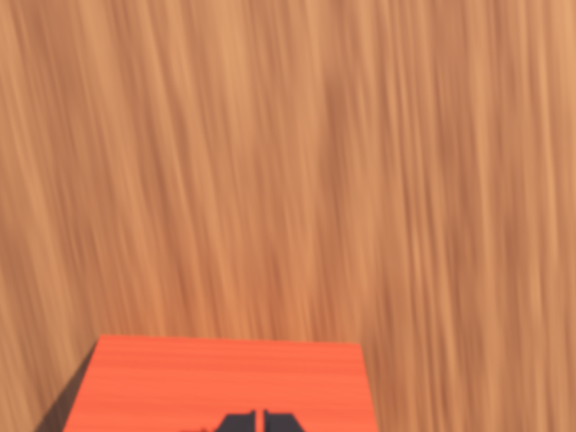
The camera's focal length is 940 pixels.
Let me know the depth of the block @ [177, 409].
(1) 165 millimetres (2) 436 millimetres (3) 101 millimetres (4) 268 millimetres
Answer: 1
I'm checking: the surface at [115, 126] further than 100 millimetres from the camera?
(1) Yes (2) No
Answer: 1
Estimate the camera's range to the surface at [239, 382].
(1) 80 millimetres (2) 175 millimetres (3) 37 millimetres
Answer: 2
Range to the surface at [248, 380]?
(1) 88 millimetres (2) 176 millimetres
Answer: 2
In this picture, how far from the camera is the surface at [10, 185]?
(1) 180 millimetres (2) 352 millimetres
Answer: 1
